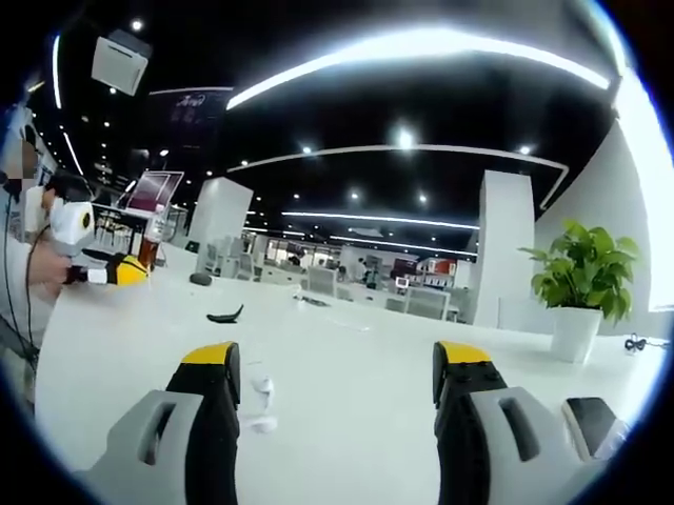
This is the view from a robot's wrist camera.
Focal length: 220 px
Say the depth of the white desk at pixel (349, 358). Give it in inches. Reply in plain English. I'd estimate 14in.
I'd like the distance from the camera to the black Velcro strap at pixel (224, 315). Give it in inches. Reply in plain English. Roughly 15in.
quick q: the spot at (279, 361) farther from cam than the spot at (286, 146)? no
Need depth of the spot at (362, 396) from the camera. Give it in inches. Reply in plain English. Looks like 9in.
